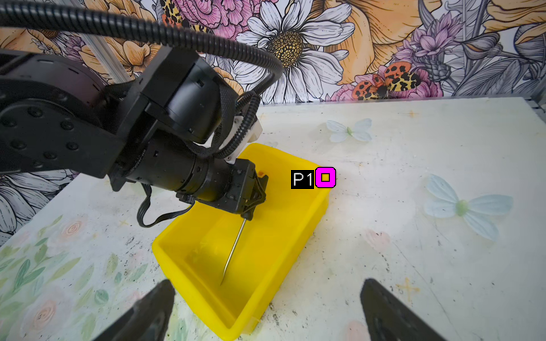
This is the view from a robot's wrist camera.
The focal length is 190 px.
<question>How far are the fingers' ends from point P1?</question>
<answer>Approx. 21.9cm.</answer>
